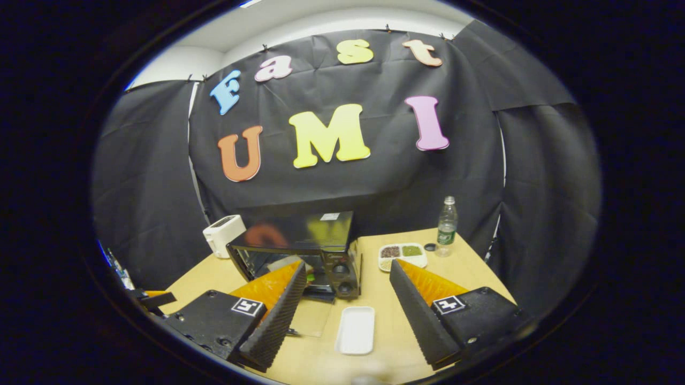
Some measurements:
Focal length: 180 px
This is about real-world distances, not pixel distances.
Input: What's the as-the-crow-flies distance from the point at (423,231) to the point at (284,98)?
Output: The distance is about 94.4 cm.
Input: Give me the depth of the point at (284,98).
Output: It's about 68.6 cm away.
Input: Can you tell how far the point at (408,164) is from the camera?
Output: It's about 68.9 cm away.
